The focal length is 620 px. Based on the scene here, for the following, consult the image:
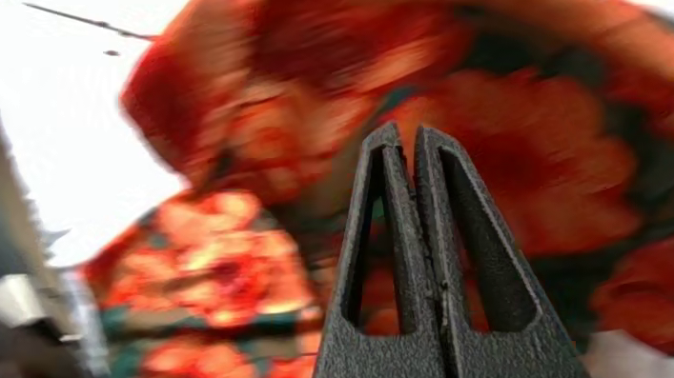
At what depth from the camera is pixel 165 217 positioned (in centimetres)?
61.1

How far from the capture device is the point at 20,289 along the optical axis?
605 mm

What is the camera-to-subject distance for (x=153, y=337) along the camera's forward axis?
0.587 metres

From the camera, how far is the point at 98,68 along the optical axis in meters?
0.697

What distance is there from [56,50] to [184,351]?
15.25 inches

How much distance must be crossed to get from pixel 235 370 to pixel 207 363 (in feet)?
0.094

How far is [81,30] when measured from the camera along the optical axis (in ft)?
2.342

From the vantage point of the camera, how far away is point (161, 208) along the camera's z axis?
0.613 meters

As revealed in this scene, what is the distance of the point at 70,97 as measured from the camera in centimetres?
69.9

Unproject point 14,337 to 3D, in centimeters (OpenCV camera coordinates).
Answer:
(-21.4, 9.9, 42.3)

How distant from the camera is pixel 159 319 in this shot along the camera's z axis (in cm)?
59.0

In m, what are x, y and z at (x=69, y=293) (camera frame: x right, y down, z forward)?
(-0.269, 0.105, 0.637)

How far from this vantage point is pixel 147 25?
2.315 feet

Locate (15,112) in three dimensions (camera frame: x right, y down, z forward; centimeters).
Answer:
(-36.8, -8.8, 71.9)

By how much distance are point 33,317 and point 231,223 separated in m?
0.202
